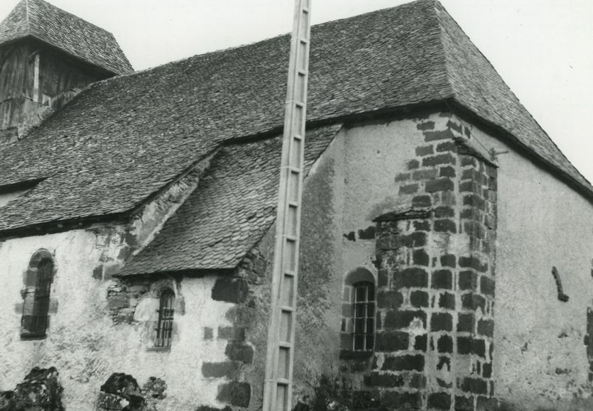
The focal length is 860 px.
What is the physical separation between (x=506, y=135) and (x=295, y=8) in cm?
693

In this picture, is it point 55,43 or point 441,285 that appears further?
point 55,43

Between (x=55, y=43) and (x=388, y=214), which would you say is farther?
(x=55, y=43)

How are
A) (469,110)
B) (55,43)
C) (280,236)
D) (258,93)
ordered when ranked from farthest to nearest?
(55,43)
(258,93)
(469,110)
(280,236)

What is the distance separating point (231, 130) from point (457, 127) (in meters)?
5.00

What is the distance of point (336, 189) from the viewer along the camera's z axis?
16422 mm

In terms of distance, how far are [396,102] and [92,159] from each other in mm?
7635

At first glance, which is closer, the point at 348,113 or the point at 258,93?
the point at 348,113

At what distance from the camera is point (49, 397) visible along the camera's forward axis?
15.6 metres

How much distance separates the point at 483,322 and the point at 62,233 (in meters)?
8.25

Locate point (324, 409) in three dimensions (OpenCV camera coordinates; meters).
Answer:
(0.49, 3.54, 14.96)

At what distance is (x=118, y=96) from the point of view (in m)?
24.0

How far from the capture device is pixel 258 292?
553 inches

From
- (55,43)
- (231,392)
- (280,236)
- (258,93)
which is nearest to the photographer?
(280,236)

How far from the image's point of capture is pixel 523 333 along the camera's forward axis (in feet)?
54.6

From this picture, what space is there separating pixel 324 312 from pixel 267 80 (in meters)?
6.73

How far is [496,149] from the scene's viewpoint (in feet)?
55.8

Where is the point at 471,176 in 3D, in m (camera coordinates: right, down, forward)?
(3.11, -0.52, 15.42)

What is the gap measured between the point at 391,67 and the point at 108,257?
6.91 m

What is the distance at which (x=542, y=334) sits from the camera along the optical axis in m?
17.2

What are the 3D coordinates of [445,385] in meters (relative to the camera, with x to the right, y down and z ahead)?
(2.50, 3.03, 14.48)

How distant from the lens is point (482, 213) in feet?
50.9

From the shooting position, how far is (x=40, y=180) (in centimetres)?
1993
